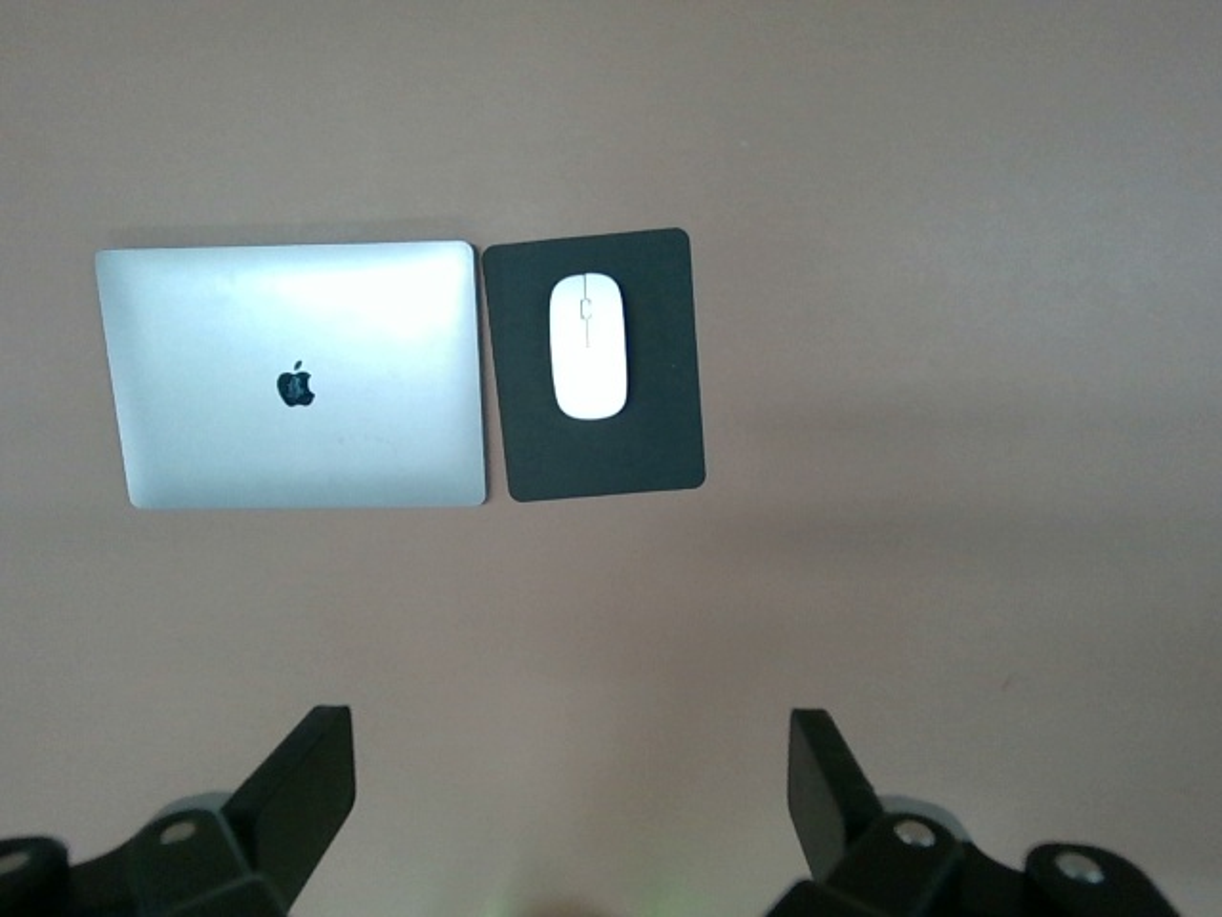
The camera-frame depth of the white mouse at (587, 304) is 57.7 cm.
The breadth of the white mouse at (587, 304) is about 5.9 cm.
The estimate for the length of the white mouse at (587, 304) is 11.4 cm.
